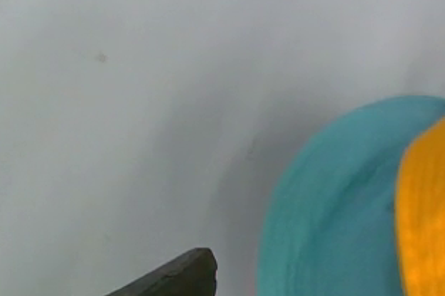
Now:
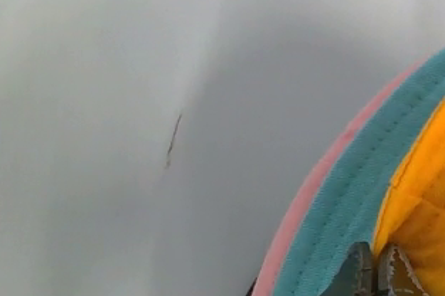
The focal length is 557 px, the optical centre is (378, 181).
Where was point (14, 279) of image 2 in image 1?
[180, 197]
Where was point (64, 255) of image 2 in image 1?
[203, 191]
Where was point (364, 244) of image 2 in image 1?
moved
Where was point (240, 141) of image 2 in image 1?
[295, 150]
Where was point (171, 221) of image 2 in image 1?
[255, 184]
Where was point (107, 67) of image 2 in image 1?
[232, 107]
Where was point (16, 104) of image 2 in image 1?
[191, 120]
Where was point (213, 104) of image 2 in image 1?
[282, 130]
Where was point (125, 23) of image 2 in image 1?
[243, 88]
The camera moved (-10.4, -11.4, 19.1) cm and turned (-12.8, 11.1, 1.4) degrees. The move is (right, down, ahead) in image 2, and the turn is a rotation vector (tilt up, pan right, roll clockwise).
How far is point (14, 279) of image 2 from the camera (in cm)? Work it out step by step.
Match in image 1: (180, 197)
Lens distortion: too large to triangulate
Depth by eye ≈ 20.9 cm
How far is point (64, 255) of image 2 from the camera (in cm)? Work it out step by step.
Match in image 1: (203, 191)
Lens distortion: small
Corrected for the turn = (203, 191) rotated by (12.8, -11.1, -1.4) degrees = (68, 66)
Disparity in y = 66 − 255 = -189 px
Pixels from centre = 66 − 181 = -115 px
Depth = (focal length × move down − pixels from centre × move ahead) / disparity = (557 × (-11.4) − (-115) × 19.1) / (-189) = (-6349.8 − (-2196.5)) / (-189) = -4153.3 / (-189) = 22.0 cm
